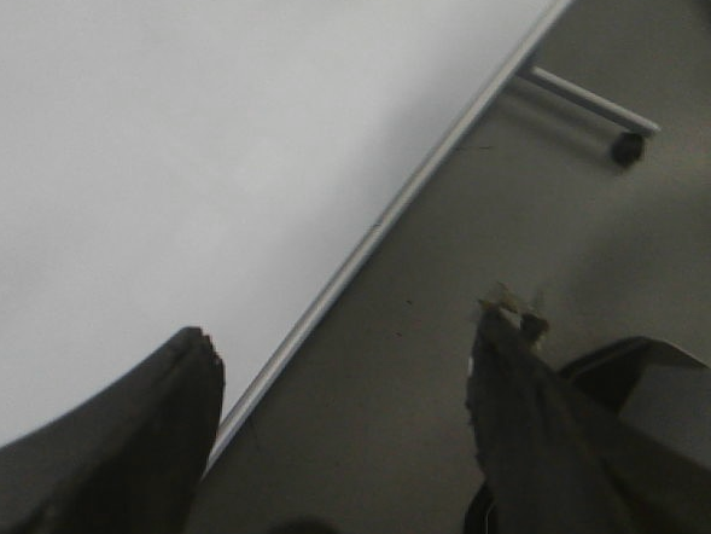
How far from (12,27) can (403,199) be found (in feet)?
1.02

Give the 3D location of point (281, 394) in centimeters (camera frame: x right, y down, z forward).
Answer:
(-14.1, 24.2, 114.3)

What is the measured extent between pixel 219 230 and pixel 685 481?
36.2 cm

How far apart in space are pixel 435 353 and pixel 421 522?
0.950ft

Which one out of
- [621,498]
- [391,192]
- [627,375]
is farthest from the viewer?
[627,375]

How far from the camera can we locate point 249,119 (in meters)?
0.39

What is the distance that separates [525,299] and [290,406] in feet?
1.62

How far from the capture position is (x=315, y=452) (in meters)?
1.11

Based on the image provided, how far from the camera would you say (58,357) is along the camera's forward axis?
0.36 meters

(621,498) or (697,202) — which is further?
(697,202)

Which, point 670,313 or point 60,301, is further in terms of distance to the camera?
point 670,313

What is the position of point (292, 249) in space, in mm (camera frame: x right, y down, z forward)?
(-48, -13, 450)

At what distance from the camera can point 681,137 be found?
123.8 centimetres

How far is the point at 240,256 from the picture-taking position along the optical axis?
0.42 meters

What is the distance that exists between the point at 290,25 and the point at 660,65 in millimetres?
1184

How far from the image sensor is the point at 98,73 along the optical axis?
0.32 m

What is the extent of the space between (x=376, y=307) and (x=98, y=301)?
0.83 meters

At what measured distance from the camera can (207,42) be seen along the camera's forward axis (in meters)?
0.36

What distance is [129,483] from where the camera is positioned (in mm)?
82

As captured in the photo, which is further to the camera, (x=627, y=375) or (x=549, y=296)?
(x=549, y=296)

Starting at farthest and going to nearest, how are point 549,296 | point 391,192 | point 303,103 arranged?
point 549,296 → point 391,192 → point 303,103

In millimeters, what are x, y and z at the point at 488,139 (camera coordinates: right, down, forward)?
(287, -275, 1272)

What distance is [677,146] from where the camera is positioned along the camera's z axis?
123.4cm
